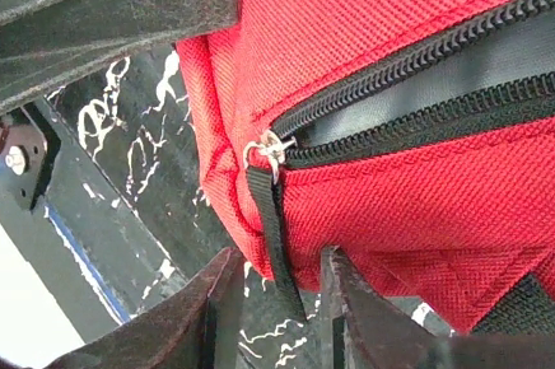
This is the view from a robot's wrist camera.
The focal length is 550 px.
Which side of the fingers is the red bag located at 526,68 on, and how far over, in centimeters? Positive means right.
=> 5.2
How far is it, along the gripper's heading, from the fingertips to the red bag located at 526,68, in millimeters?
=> 7
